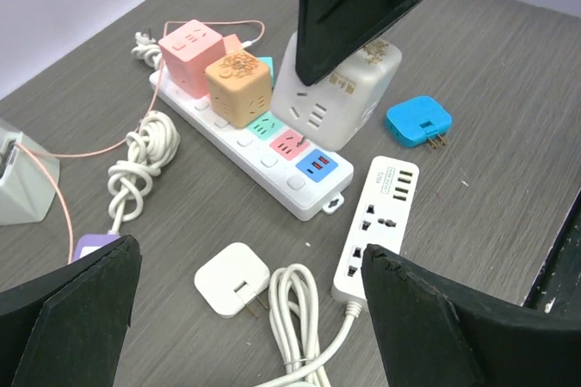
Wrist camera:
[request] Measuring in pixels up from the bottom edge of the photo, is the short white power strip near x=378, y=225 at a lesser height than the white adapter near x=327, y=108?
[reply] yes
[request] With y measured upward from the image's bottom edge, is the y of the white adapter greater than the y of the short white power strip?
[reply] yes
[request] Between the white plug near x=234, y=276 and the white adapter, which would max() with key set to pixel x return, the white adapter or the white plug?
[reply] the white adapter
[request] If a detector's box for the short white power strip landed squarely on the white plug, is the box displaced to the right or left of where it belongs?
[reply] left
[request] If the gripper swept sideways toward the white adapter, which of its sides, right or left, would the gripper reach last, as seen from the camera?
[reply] right
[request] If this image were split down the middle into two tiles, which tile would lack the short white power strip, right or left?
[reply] left
